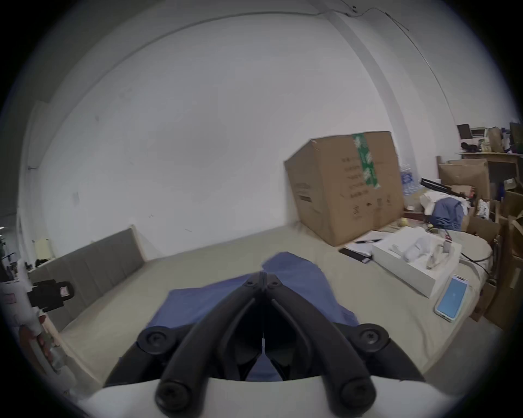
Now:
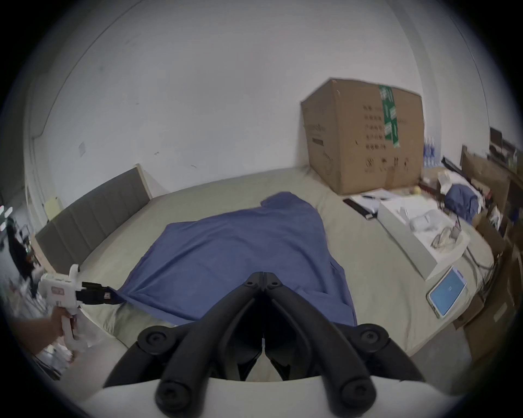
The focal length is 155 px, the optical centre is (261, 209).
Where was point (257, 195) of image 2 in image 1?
[256, 259]
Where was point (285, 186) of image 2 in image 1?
[282, 247]
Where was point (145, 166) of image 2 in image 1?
[139, 227]
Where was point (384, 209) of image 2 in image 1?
[378, 250]
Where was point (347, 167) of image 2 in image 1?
[337, 220]
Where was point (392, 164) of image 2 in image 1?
[376, 205]
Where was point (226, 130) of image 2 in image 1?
[218, 195]
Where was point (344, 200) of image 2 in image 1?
[339, 250]
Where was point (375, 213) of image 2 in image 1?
[370, 256]
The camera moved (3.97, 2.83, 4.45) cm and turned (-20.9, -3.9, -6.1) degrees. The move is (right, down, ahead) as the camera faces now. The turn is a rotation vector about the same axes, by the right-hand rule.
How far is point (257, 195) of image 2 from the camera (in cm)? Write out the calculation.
Match in image 1: (256, 259)
Lens distortion: small
Without the rotation = (256, 259) rotated by (20.9, 3.9, 6.1) degrees = (265, 201)
Parallax in x = 265 − 257 = 8 px, too small to triangulate
Depth ≈ 77.1 cm
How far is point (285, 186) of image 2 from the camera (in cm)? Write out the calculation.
Match in image 1: (282, 247)
Lens distortion: small
Without the rotation = (282, 247) rotated by (20.9, 3.9, 6.1) degrees = (291, 192)
Parallax in x = 291 − 285 = 6 px, too small to triangulate
Depth ≈ 81.0 cm
